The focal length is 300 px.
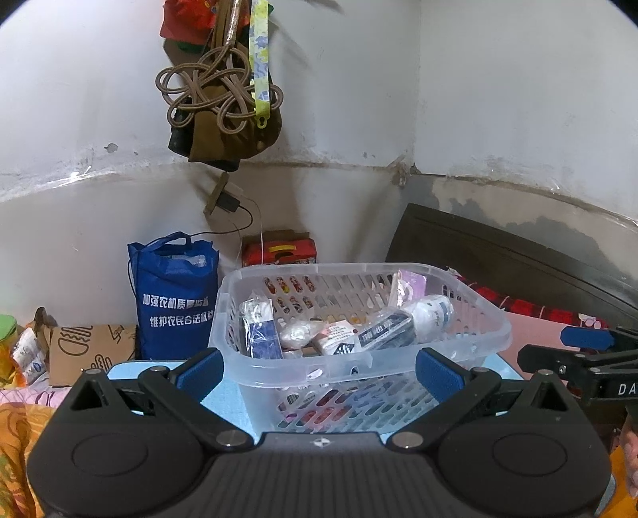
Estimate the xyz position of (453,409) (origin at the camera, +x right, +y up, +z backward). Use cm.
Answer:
(3.7, -3.5, -7.1)

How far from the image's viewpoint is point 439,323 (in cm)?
31.4

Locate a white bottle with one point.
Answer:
(433,314)

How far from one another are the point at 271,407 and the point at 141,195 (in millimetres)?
768

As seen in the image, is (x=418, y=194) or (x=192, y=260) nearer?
(x=192, y=260)

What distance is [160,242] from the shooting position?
0.78 metres

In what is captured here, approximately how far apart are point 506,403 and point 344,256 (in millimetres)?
1177

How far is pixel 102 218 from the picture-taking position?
2.212ft

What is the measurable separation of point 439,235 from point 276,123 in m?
0.80

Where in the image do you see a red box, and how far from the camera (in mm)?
(279, 251), 1025 mm

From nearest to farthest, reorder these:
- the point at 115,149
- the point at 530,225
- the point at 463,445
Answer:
1. the point at 463,445
2. the point at 115,149
3. the point at 530,225

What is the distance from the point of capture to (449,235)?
3.651ft

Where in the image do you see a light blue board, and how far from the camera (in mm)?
(124, 370), 334 mm

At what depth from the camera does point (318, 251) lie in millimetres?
1165

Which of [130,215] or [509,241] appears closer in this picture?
[130,215]

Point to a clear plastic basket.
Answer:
(359, 362)

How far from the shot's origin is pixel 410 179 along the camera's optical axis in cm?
128.5

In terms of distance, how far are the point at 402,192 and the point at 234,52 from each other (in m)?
0.98

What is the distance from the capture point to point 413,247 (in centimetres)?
124.4

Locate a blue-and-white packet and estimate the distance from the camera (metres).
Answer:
(261, 328), 0.288 metres

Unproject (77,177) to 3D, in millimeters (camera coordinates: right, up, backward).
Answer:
(-674, 294, -587)

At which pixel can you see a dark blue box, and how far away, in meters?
[385, 332], 0.223 meters

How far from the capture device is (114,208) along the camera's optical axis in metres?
0.69
